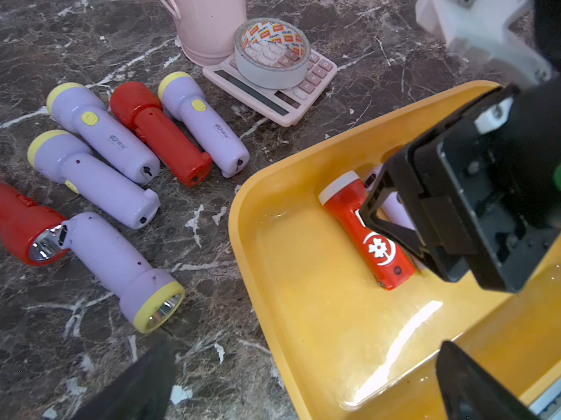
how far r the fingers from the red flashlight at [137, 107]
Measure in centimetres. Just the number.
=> 30.0
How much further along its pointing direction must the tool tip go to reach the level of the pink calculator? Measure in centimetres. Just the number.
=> 27.3
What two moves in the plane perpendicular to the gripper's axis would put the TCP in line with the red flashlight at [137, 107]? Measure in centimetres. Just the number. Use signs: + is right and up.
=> -17.8, 3.7
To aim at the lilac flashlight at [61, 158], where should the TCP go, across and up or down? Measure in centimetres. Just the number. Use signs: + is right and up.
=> -23.4, 0.2
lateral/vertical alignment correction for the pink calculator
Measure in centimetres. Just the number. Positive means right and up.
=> -2.8, 3.3
